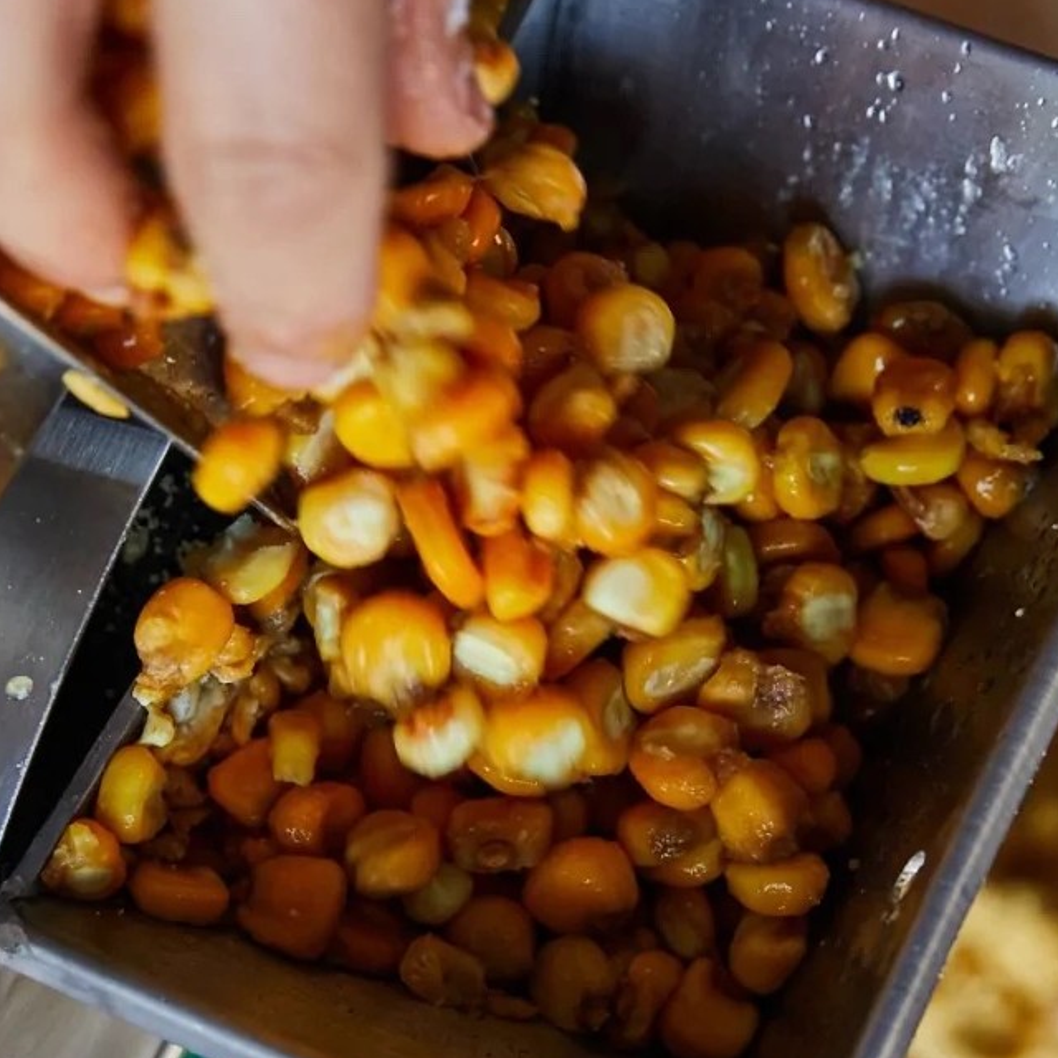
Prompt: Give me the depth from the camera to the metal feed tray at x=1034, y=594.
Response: ~34.2cm

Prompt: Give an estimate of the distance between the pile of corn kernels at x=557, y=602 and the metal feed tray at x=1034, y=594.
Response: ~5.8cm

